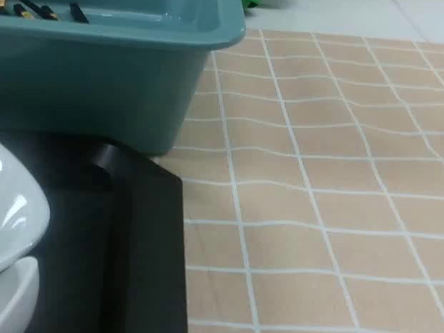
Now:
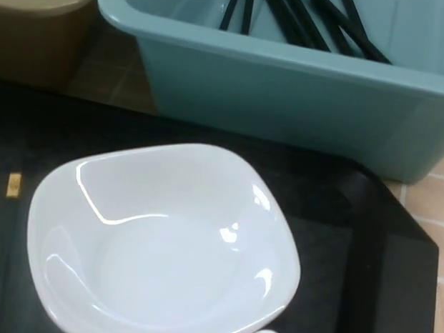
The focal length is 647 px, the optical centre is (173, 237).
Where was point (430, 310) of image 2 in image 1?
[181, 227]
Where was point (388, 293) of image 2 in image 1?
[142, 220]
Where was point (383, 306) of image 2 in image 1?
[138, 231]
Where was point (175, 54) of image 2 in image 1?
out of view
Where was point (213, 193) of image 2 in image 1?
out of view
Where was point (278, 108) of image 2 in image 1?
[19, 88]
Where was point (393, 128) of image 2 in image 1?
[127, 92]
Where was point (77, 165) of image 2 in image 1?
out of view
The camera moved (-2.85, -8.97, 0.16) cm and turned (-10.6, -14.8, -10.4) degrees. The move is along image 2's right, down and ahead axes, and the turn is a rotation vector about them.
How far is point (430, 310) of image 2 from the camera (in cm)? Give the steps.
Match in image 1: (181, 227)
Lens distortion: small
Without the rotation = (181, 227) rotated by (10.6, 14.8, 10.4) degrees = (367, 120)
Parallax in y = 120 - 310 = -190 px
Pixels from centre = 120 - 237 = -117 px
Depth = (focal length * move down - pixels from centre * move ahead) / parallax = (647 * (-8.97) - (-117) * 0.16) / (-190) = (-5803.59 - (-18.72)) / (-190) = -5784.87 / (-190) = 30.4 cm
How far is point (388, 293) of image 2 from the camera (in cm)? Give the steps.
Match in image 1: (142, 220)
Lens distortion: small
Without the rotation = (142, 220) rotated by (10.6, 14.8, 10.4) degrees = (327, 107)
Parallax in y = 107 - 293 = -186 px
Pixels from centre = 107 - 237 = -130 px
Depth = (focal length * move down - pixels from centre * move ahead) / parallax = (647 * (-8.97) - (-130) * 0.16) / (-186) = (-5803.59 - (-20.8)) / (-186) = -5782.79 / (-186) = 31.1 cm
